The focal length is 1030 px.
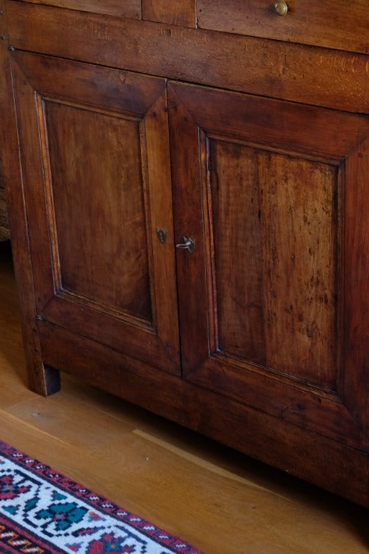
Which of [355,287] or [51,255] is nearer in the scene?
[355,287]

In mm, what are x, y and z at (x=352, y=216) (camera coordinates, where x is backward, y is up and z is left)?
(-1592, 94, -263)

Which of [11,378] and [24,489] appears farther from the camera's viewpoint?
[11,378]

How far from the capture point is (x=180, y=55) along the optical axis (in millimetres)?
1753

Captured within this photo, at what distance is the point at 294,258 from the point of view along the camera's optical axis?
5.65 ft

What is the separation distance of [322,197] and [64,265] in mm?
745

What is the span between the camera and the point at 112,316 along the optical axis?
2121mm

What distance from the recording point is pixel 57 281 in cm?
223

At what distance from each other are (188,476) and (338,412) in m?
0.43

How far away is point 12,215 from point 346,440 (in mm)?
928

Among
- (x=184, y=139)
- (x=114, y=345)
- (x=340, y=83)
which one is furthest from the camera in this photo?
(x=114, y=345)

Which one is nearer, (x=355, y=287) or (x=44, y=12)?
(x=355, y=287)

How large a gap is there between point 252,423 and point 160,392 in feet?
0.82

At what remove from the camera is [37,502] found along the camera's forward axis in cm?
198

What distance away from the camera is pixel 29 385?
2415 millimetres

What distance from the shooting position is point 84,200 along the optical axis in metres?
2.08

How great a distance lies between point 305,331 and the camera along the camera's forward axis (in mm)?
1755

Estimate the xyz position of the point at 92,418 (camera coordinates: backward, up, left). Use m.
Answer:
(-2.28, -0.31, 0.20)

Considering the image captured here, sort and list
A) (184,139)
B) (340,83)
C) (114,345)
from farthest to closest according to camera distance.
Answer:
(114,345) > (184,139) > (340,83)

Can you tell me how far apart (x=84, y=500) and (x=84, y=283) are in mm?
455

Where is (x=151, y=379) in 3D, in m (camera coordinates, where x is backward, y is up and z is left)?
(-2.10, -0.21, 0.07)

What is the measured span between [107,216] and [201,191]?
30cm

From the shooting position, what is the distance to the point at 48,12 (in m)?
1.96
